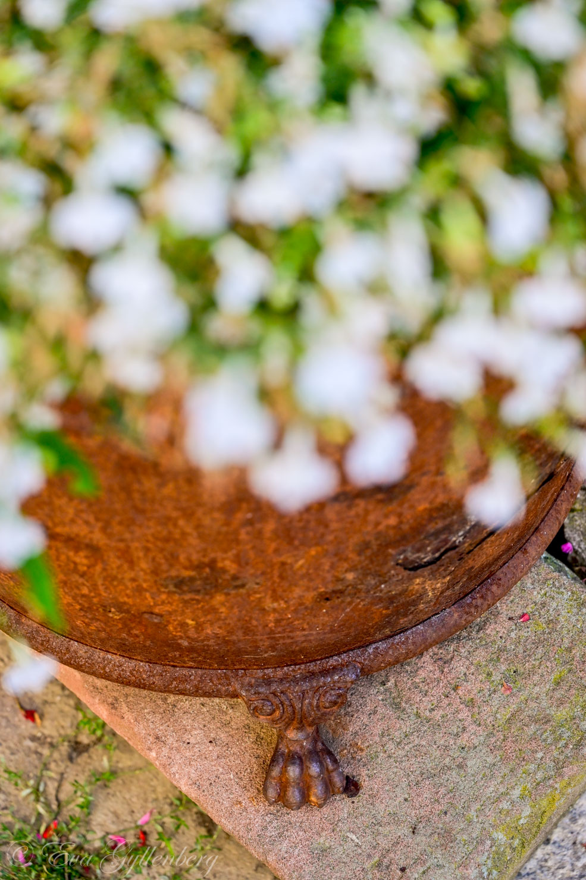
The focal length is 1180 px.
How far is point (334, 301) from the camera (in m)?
0.551
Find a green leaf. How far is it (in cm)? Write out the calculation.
Location: (42, 591)
Endpoints: (31, 557), (56, 631)
Span in pixels = √((56 − 31)² + (631 − 557)²) = 78 px
True span ≈ 3.5 cm
Depth = focal length × true span ÷ span in pixels = 1180 × 3.5 ÷ 78 = 52.9 cm
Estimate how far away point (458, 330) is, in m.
0.566
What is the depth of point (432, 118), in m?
0.561
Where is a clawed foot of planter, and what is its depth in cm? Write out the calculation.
Location: (300, 734)
Endpoints: (300, 676), (300, 806)
Span in pixels = 806 − 676 = 130 px
True span ≈ 10.3 cm
Depth = focal length × true span ÷ span in pixels = 1180 × 10.3 ÷ 130 = 93.5 cm
